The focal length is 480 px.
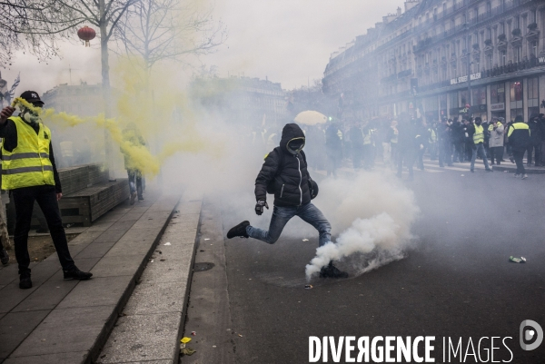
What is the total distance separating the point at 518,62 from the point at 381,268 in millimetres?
41631

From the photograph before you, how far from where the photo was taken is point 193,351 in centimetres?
362

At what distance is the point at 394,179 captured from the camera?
49.8 ft

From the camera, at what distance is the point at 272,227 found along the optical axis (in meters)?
5.66

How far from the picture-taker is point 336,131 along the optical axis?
18000 millimetres

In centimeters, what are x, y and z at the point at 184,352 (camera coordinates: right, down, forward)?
(-65, 127, 361)

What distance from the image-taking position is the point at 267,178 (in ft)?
17.8

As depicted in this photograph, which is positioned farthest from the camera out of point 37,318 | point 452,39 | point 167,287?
point 452,39

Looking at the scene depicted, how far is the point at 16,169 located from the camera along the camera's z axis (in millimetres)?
4832

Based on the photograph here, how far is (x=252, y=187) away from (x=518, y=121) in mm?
8455

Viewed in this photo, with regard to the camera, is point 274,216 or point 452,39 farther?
point 452,39

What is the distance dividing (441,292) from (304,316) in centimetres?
138

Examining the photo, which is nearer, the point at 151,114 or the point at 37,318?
the point at 37,318

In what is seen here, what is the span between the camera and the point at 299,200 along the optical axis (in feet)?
18.0

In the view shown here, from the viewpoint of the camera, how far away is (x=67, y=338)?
3.50 m

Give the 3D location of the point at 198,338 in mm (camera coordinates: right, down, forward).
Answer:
(-594, 1254, 3889)

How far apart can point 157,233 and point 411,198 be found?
15.9 ft

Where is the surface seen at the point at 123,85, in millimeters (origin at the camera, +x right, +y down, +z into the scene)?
(-4416, -2863, 14406)

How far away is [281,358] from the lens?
134 inches

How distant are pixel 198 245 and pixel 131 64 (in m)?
11.4

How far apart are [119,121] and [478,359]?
10.5 meters

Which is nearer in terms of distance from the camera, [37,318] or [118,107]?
[37,318]

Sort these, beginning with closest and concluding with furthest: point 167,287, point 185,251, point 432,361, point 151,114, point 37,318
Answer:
point 432,361 < point 37,318 < point 167,287 < point 185,251 < point 151,114
